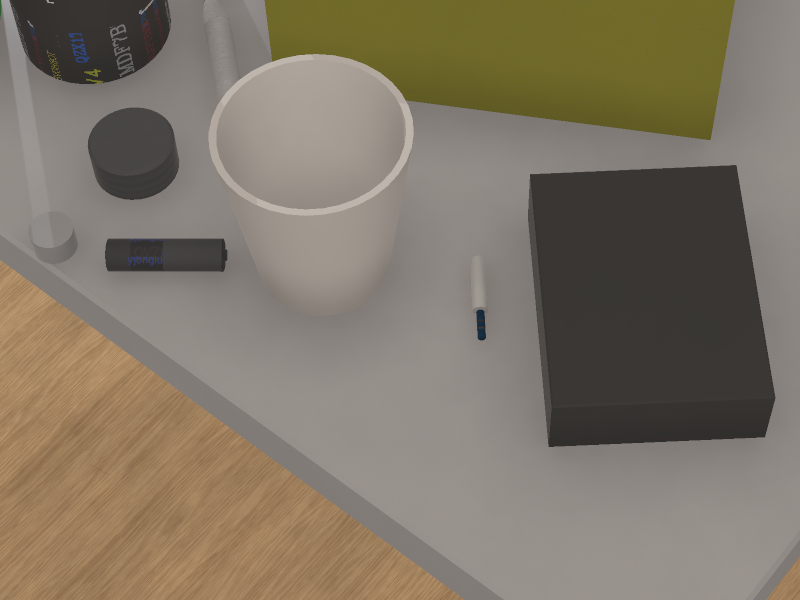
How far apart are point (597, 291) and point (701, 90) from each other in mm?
115

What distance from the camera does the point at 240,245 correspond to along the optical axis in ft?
2.741

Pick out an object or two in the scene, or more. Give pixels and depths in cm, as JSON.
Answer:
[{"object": "cylinder", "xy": [133, 153], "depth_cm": 83.9}, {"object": "box", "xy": [647, 307], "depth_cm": 77.4}]

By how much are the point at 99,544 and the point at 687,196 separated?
0.891 meters

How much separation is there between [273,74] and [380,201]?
0.246 ft

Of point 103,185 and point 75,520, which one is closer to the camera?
point 103,185

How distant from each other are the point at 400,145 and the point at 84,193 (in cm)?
16.3

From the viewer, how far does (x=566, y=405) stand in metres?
0.750

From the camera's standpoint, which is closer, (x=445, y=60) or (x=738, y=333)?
(x=738, y=333)

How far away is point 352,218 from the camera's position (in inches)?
29.27

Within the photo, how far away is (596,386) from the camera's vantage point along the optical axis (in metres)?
0.754

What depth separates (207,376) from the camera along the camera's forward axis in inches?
31.46

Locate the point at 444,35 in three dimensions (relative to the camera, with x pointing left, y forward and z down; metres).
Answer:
(-0.019, 0.836, -0.115)

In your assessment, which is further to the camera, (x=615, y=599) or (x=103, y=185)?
(x=103, y=185)

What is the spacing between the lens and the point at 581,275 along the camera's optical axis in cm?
78.3

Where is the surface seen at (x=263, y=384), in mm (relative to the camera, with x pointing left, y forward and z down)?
(56, 796, 35)

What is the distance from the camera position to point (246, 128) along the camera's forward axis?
2.575 feet

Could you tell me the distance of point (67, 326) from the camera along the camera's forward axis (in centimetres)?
169.7
